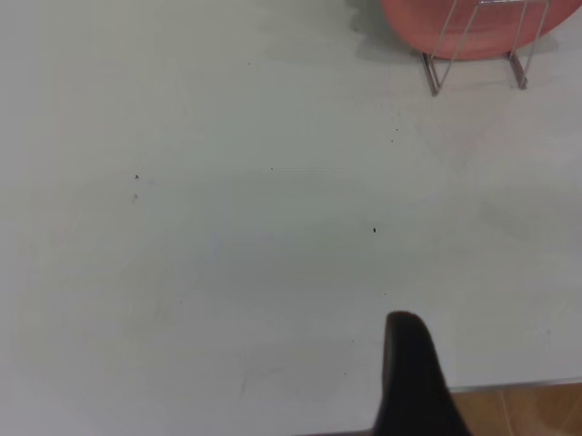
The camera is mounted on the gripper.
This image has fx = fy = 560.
> Between the spot at [275, 115] and the spot at [130, 83], how far is it in meters?
0.135 m
> Which is closer: the spot at [130, 83], the spot at [490, 203]?
the spot at [490, 203]
> What's the z-distance of the spot at [60, 400] from the camera in meters?
0.382 m
> Compute the depth of the spot at [53, 193] in camera coordinates. (in meters)
0.454 m
> From where the camera sits, does the spot at [275, 115] lie nearer than the spot at [3, 311]?
no
> What's the depth to the spot at [543, 186] in meters?
0.440 m
